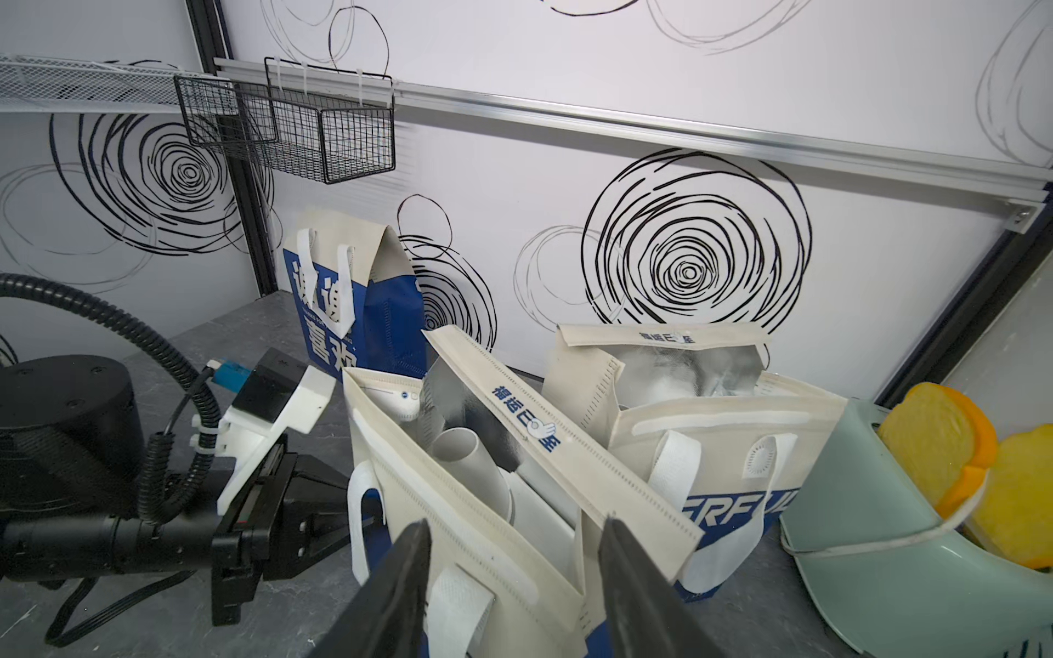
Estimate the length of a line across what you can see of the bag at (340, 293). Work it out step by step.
Physical span ≈ 20.6 cm
Edge pixels: (294, 295), (419, 290)
Span in the image = √((419 - 294)² + (295 - 290)²) = 125 px
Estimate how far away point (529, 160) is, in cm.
58.9
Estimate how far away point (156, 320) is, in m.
0.71
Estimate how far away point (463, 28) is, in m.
0.54
